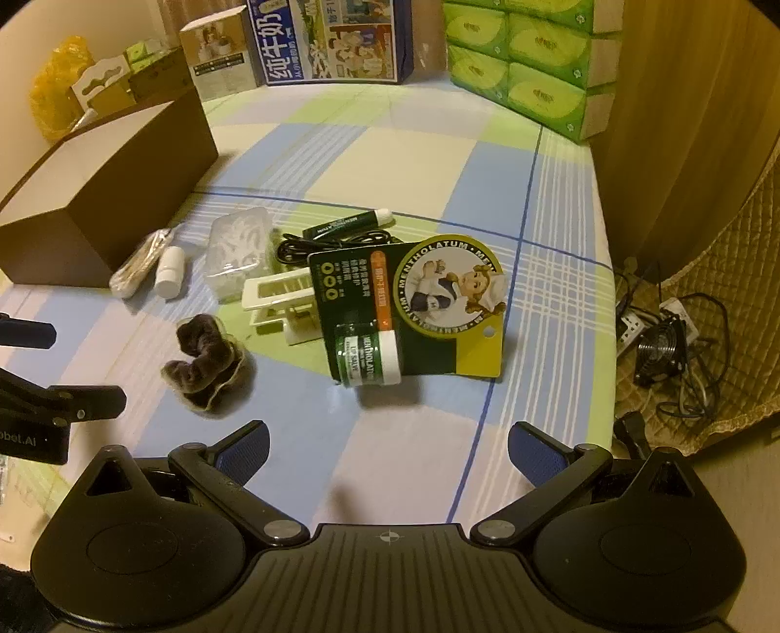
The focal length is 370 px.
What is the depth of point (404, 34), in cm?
46.3
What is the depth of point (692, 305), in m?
0.61
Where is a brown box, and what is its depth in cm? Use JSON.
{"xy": [115, 181], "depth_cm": 25.7}
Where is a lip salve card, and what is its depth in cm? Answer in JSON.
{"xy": [437, 293], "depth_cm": 21.7}
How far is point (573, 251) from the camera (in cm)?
30.6
